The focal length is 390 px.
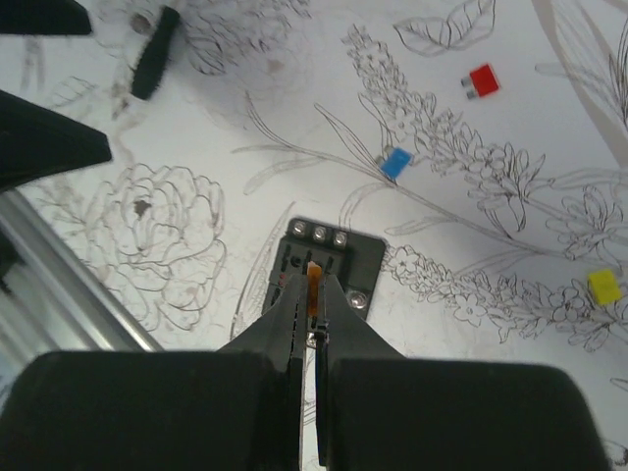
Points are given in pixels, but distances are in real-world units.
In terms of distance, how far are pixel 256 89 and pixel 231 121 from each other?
31 mm

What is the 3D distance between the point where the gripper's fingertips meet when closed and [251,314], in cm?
15.0

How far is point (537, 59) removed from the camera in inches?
9.60

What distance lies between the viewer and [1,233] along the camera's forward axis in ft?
1.137

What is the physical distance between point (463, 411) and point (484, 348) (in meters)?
0.243

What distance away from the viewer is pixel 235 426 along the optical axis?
0.032m

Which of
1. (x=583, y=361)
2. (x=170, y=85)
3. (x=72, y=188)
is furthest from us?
(x=72, y=188)

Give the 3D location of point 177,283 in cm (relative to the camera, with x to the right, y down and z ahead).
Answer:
(-11.1, 3.6, 30.4)

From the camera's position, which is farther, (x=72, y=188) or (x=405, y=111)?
(x=72, y=188)

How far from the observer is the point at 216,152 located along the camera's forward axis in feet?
0.979

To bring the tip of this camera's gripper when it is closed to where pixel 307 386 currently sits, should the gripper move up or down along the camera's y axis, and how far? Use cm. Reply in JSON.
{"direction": "down", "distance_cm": 1.8}

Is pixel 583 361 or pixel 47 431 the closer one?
pixel 47 431

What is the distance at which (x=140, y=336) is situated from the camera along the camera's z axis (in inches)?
12.26

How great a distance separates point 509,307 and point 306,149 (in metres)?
0.173

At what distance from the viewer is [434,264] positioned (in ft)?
0.840

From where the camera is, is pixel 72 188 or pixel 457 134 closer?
pixel 457 134

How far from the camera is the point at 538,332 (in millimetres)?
239

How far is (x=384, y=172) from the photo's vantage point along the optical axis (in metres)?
0.265

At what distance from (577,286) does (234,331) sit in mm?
233

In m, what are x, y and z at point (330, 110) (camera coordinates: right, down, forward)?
(0.009, -0.092, 0.277)

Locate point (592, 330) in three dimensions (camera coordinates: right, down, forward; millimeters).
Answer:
(167, 56, 232)

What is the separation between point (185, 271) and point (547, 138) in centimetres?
27.0

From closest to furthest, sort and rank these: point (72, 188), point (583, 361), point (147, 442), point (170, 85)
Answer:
1. point (147, 442)
2. point (583, 361)
3. point (170, 85)
4. point (72, 188)

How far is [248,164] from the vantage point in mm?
291

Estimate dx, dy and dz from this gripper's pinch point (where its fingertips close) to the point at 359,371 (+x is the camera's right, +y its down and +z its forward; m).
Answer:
(0.010, -0.006, -0.114)

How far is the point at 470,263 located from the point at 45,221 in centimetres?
35.4

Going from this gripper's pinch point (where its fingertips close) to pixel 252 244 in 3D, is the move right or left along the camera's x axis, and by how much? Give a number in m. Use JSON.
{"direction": "left", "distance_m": 0.042}
